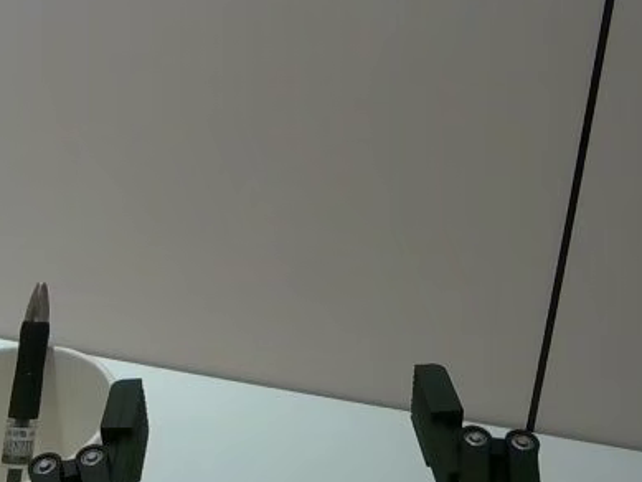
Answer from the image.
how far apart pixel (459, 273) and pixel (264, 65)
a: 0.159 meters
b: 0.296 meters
a
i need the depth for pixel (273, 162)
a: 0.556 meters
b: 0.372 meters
b
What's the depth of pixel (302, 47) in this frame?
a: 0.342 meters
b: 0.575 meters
a
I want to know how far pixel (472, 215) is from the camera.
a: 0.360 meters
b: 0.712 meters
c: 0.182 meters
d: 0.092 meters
a
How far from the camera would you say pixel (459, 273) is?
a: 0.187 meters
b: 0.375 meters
b
